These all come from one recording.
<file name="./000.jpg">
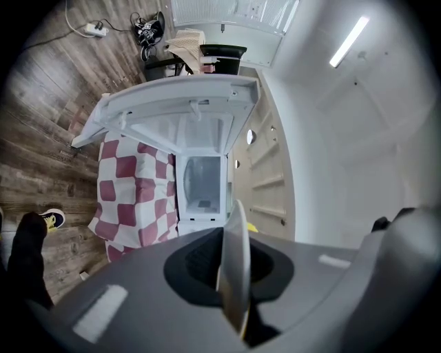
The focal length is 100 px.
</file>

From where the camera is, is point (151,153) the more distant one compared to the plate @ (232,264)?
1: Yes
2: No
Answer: 1
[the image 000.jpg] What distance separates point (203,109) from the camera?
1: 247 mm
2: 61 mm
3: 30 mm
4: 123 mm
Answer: 4
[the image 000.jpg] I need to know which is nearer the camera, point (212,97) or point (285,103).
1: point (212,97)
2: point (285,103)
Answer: 1
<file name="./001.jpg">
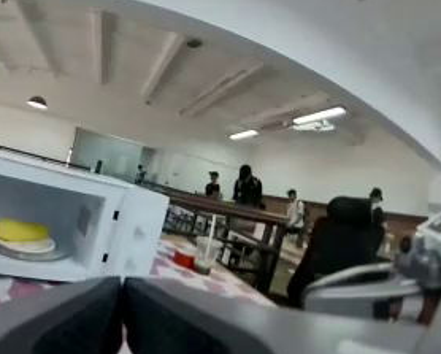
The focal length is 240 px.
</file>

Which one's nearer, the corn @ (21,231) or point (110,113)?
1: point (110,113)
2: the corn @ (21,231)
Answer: 2
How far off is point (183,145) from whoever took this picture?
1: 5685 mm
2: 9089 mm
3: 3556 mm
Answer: 1
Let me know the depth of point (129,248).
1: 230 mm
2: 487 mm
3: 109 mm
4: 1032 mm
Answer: 2
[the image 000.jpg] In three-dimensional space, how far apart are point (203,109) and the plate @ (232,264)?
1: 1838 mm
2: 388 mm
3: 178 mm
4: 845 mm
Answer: 3
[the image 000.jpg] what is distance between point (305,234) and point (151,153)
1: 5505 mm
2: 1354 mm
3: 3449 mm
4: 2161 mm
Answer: 4
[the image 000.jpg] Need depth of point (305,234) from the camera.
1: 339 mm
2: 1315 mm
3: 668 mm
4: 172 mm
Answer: 2
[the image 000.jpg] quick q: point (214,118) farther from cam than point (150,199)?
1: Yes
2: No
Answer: 2
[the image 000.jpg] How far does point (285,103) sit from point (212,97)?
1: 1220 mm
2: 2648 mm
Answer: 2
